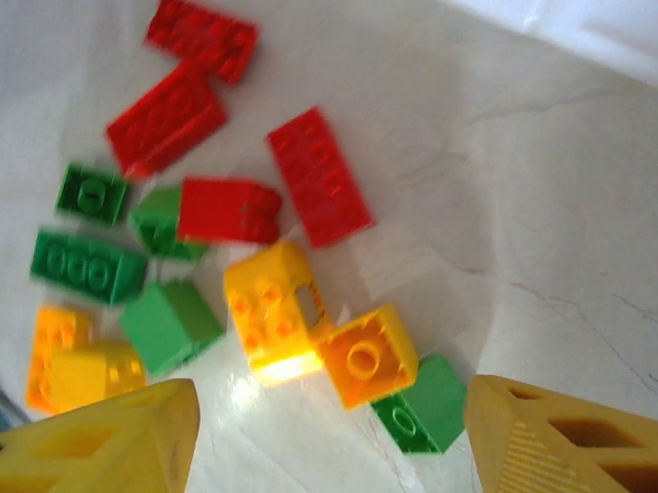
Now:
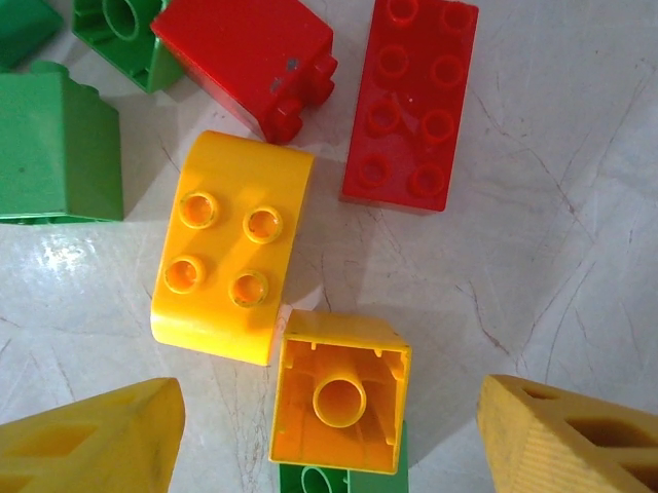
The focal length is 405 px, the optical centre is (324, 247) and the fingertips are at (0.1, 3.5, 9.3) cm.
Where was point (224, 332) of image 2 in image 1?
[288, 358]
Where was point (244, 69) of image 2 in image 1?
[224, 225]
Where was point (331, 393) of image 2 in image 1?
[358, 360]
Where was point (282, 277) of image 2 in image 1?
[297, 313]
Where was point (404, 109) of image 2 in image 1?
[314, 185]
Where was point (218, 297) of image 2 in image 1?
[273, 342]
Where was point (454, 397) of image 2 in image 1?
[469, 321]
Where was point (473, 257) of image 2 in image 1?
[421, 229]
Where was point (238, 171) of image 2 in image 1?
[249, 275]
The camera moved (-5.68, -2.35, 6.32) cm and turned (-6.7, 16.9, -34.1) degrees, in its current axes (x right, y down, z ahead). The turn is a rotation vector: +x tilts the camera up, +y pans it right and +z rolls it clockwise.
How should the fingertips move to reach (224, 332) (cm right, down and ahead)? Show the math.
In image 1: (288, 358)
Lens distortion: small
With the camera's turn undone = (288, 358) rotated by (6.7, -16.9, 34.1) degrees = (122, 241)
Disparity in x = 122 - 224 = -102 px
Pixels from centre = 122 - 324 = -202 px
Depth = (focal length * move right - pixels from centre * move ahead) / disparity = (405 * (-5.68) - (-202) * 6.32) / (-102) = (-2300.4 - (-1276.64)) / (-102) = -1023.76 / (-102) = 10.0 cm
Right of the camera = (x - centre x) * depth / focal length = (224 - 324) * 10.0 / 405 = -2.5 cm
Down from the camera = (y - centre y) * depth / focal length = (332 - 247) * 10.0 / 405 = 2.1 cm
Offset = (right, down, depth) - fingertips = (-2.5, 2.1, 10.0) - (0.1, 3.5, 9.3) = (-2.6, -1.4, 0.7) cm
Between the fingers? maybe
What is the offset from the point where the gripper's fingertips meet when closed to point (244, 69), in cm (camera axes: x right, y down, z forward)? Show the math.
In image 1: (224, 225)
Lens distortion: small
With the camera's turn undone = (224, 225) rotated by (6.7, -16.9, 34.1) degrees = (137, 76)
Disparity in x = 137 - 244 = -107 px
Pixels from centre = 137 - 324 = -187 px
Depth = (focal length * move right - pixels from centre * move ahead) / disparity = (405 * (-5.68) - (-187) * 6.32) / (-107) = (-2300.4 - (-1181.84)) / (-107) = -1118.56 / (-107) = 10.5 cm
Right of the camera = (x - centre x) * depth / focal length = (244 - 324) * 10.5 / 405 = -2.1 cm
Down from the camera = (y - centre y) * depth / focal length = (69 - 247) * 10.5 / 405 = -4.6 cm
Offset = (right, down, depth) - fingertips = (-2.1, -4.6, 10.5) - (0.1, 3.5, 9.3) = (-2.2, -8.1, 1.2) cm
Between the fingers? no
